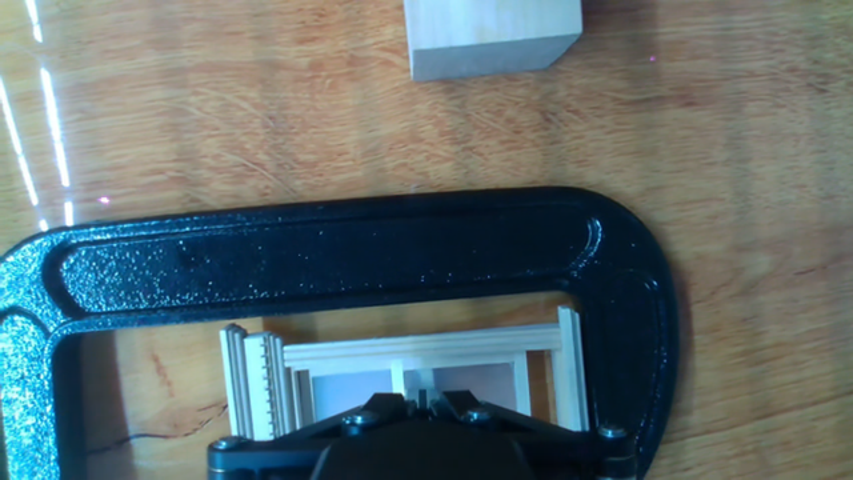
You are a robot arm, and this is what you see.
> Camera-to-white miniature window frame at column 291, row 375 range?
About 10.0 inches
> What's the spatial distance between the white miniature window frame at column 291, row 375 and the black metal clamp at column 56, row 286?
About 4.0 inches
